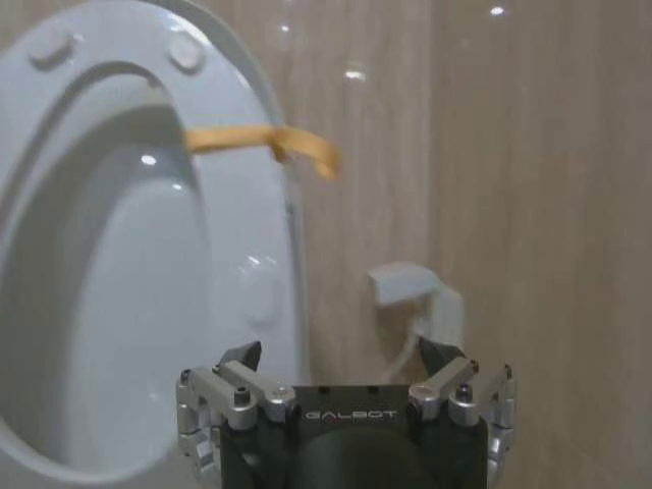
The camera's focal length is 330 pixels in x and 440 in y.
[request] what depth is the lid at x=122, y=307 at
I need it in inches.
[reply] 14.2 inches.
[request] Guess how far the spot at pixel x=538, y=471 is from the lens. I need it in inches.
[reply] 14.8 inches.
[request] What depth would a depth sensor at the camera report for the spot at pixel x=285, y=141? I need it in inches.
[reply] 13.0 inches.
[request] The spot at pixel x=246, y=125 — depth? I need it in inches.
[reply] 12.7 inches.
[request] Does the spot at pixel x=437, y=52 appear closer to the camera than the spot at pixel x=79, y=212 in this picture?
[reply] No.
[request] quick check: the spot at pixel x=34, y=168 or the spot at pixel x=496, y=144 closer to cam?
[reply] The spot at pixel x=34, y=168.
[request] Straight-line distance, the spot at pixel x=79, y=212 to the lid at x=122, y=307? I need it in inches.
[reply] 3.5 inches.
